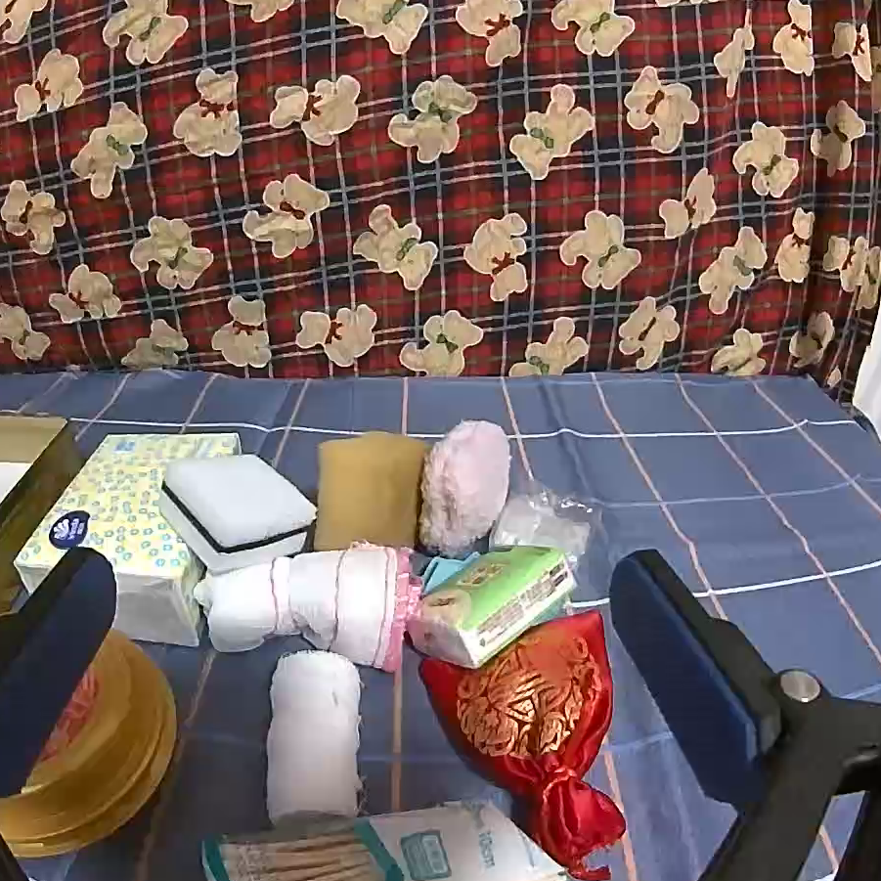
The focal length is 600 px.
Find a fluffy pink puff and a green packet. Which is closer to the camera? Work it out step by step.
Fluffy pink puff: at (470, 463), depth ~ 29.9 cm
Green packet: at (503, 592), depth ~ 24.1 cm
Comparison: 24.1 < 29.9
Closer: green packet
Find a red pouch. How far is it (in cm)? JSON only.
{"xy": [530, 719], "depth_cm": 19.5}
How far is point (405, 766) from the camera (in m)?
0.21
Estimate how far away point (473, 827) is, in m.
0.15
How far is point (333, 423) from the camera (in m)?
0.47
